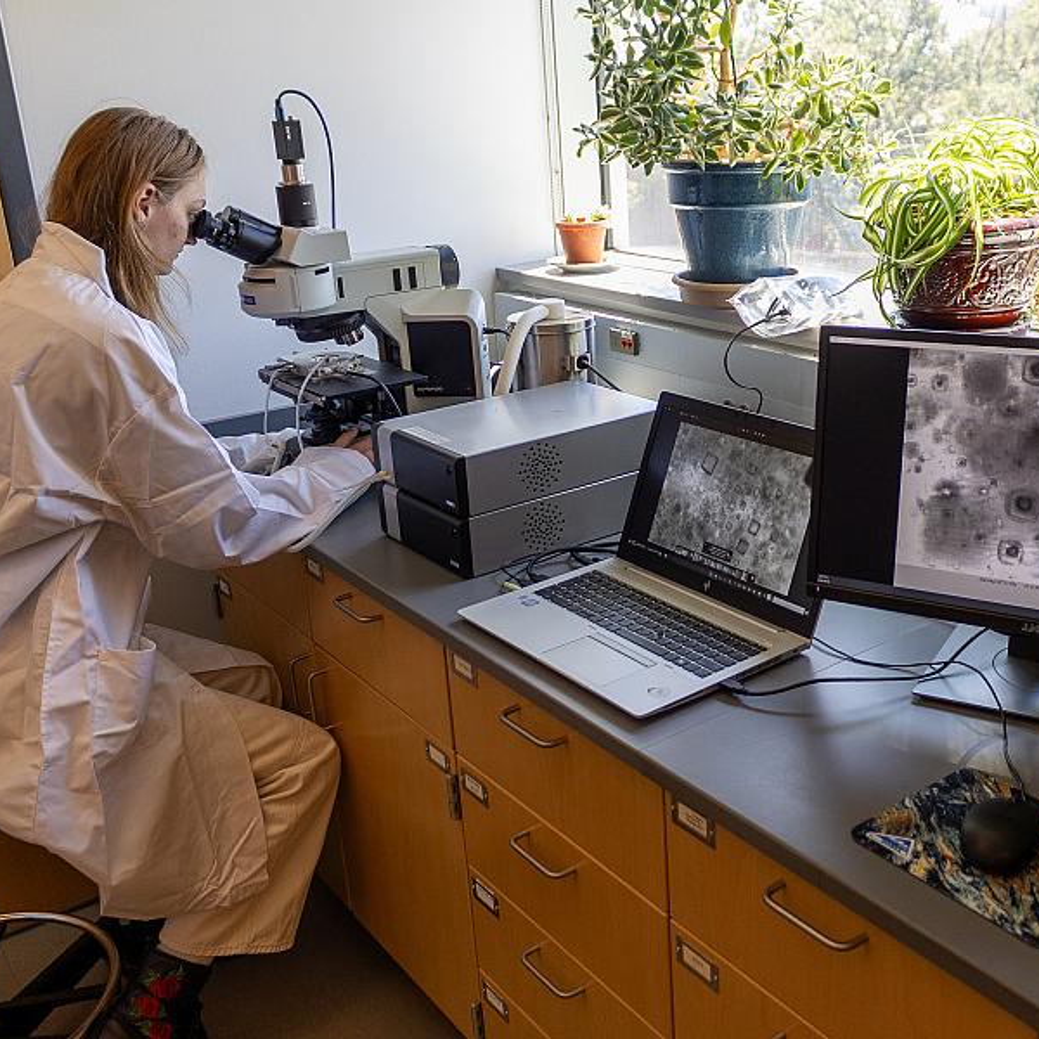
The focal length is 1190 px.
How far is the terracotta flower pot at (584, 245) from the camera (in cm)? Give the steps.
Endpoints: (557, 232), (607, 232)
Actual size ≈ 11.4 cm
Apparent size = 607 - 557 = 50 px
Depth = focal length × actual size / apparent size = 1190 × 11.4 / 50 = 271.3 cm
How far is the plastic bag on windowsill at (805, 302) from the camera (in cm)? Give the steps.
Endpoints: (734, 311), (861, 285)
Actual size ≈ 22.9 cm
Apparent size = √((861 - 734)² + (311 - 285)²) = 130 px
Depth = focal length × actual size / apparent size = 1190 × 22.9 / 130 = 209.6 cm
